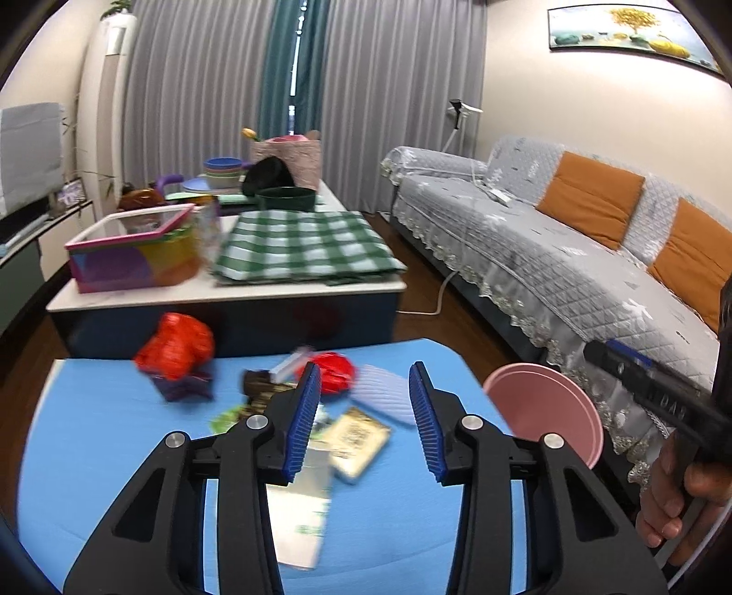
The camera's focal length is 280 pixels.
Q1. In terms of depth, which comes first from the camera: the point at [541, 95] or the white packet at [301, 517]?
A1. It looks like the white packet at [301, 517] is nearer.

Q2. closer one? the grey sofa at [549, 256] / the red bag at [176, 345]
A2. Closer: the red bag

Q3. How far do you reckon the point at [442, 166] is from the red bag at [176, 345]?
A3. About 178cm apart.

Q4. What depth does the camera see the point at [264, 150] at?
A4. Around 72cm.

Q5. If I drew a straight line from the point at [337, 448] to the grey sofa at [549, 256], how long would it be?
A5. I'd say 73cm.

Q6. Judging by depth only, is the point at [405, 109] nearer to the viewer than the point at [337, 448]?
A6. No

Q7. How far does the camera sit from the point at [481, 328]?
A7. Estimated at 101cm.

Q8. What's the depth to the point at [196, 121]?
A8. Roughly 145cm.

